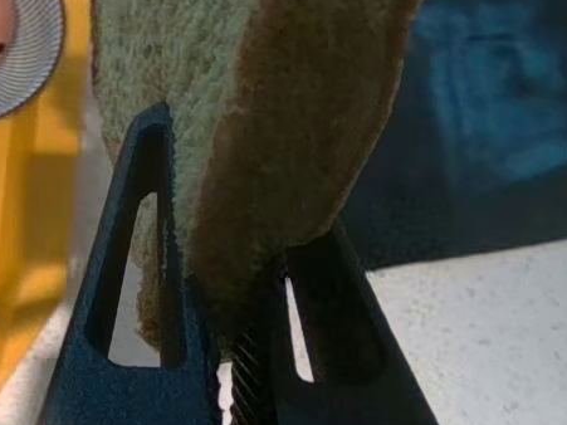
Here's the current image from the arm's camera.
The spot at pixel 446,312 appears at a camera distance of 20.3 in.
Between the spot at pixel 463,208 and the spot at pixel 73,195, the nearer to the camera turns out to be the spot at pixel 73,195.
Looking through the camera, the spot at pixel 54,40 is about 15.1 in away.
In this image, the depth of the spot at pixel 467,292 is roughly 20.5 in.
